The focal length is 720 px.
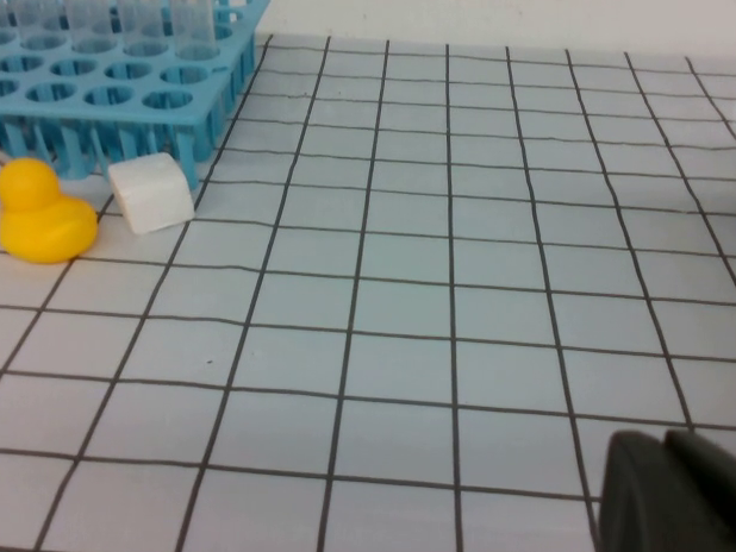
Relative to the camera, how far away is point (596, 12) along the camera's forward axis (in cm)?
48.5

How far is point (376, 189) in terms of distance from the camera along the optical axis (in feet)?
1.198

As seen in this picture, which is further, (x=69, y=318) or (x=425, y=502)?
(x=69, y=318)

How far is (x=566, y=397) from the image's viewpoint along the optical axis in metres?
0.267

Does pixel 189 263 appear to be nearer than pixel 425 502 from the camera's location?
No

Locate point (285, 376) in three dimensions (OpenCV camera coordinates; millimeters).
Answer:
(-31, 38, 267)

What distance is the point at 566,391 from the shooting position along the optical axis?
0.269 meters

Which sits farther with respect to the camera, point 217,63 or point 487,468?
point 217,63

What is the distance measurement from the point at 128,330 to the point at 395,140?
0.190 meters

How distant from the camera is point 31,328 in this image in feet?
0.912

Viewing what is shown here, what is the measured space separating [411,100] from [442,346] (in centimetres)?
20.7

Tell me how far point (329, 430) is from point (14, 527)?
0.331 ft

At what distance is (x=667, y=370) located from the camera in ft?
0.918

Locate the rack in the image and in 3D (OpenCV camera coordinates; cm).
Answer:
(124, 102), at (-11.7, -8.3, 34.8)

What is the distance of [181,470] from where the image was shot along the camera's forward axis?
23.4 cm

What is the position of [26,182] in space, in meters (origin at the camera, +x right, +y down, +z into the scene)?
(-0.139, -0.038, 0.295)

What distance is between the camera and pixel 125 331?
0.280 meters

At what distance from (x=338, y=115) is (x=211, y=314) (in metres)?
0.177
